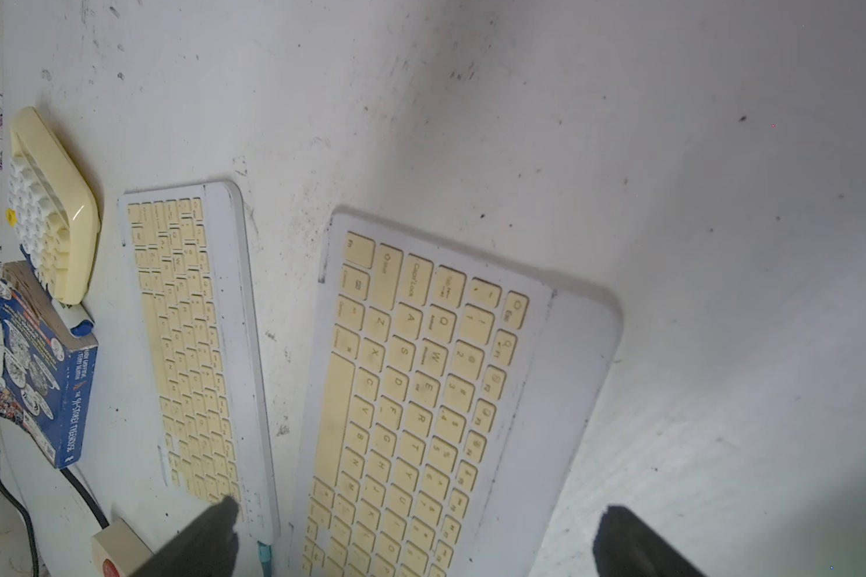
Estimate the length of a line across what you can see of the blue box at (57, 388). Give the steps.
Physical size ≈ 22.9 cm
Endpoints: (23, 261), (76, 459)
Size in the image = √((76 − 23)² + (459 − 261)²) = 205 px
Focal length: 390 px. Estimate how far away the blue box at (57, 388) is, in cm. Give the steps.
Depth = focal length × physical size ÷ size in the image = 390 × 22.9 ÷ 205 = 43.6 cm
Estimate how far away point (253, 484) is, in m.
0.298
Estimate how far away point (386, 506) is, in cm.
23.2
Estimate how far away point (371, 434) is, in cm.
22.8
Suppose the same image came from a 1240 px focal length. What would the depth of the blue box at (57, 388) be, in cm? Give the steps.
Depth = focal length × physical size ÷ size in the image = 1240 × 22.9 ÷ 205 = 138.5 cm
